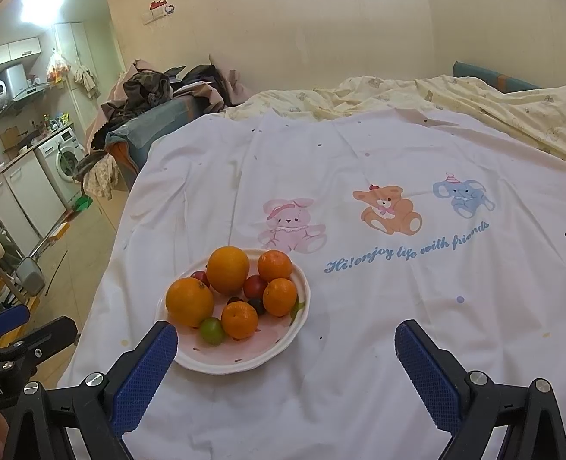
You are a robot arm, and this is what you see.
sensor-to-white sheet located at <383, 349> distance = 24.2 cm
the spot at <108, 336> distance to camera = 28.1 cm
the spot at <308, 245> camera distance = 39.2 cm
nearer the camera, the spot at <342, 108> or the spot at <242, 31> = the spot at <342, 108>
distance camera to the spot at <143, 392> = 7.3 cm
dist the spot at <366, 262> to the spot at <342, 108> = 80.4 cm
